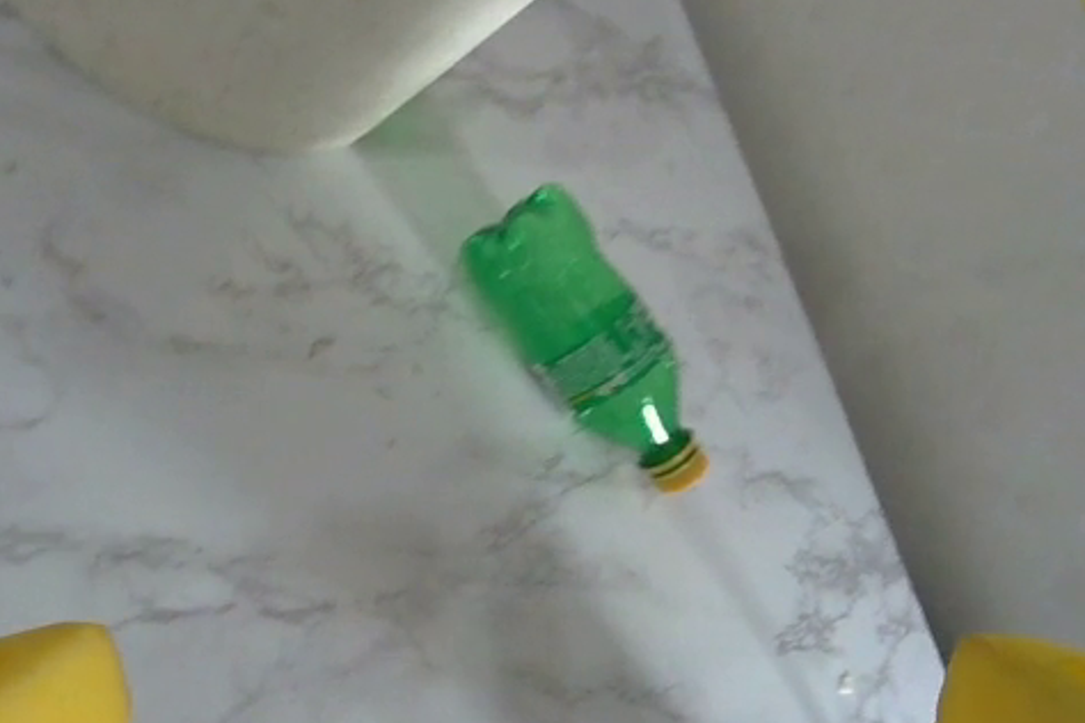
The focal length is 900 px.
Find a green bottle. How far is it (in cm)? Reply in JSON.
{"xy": [584, 344], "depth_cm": 40.9}
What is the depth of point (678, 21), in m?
0.688
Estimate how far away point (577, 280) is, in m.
0.407
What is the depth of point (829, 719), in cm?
51.8
